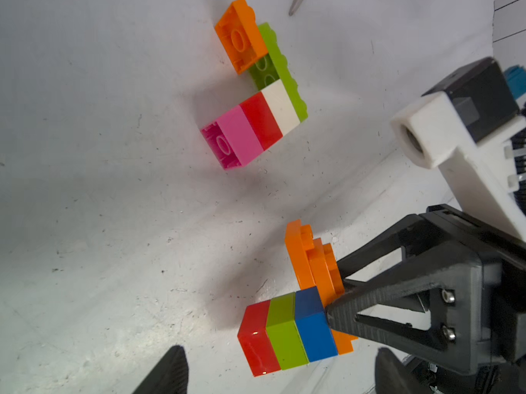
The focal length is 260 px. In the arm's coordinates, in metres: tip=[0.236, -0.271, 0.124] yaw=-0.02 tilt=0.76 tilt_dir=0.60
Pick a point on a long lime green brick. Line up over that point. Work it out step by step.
Long lime green brick: at (282, 331)
Spot straight below the gripper: (188, 283)
Gap right in the image ≈ 0.036 m
Gap up in the image ≈ -0.019 m
Image right, in the arm's axes = (cos(yaw), sin(yaw)) = (cos(-0.02), sin(-0.02)) = (1.000, -0.020)
Image up, in the arm's axes = (-sin(yaw), cos(yaw)) = (0.020, 1.000)
Move = gap right · image right + gap up · image up = 0.036 · (1.000, -0.020) + (-0.019) · (0.020, 1.000) = (0.036, -0.020) m
New position = tip + move = (0.236, -0.271) + (0.036, -0.020) = (0.272, -0.291) m
Distance to move = √(0.036² + (-0.020)²) = 0.041 m
Lined up before moving (within 0.02 m)? 0.041 ≥ 0.02, so no
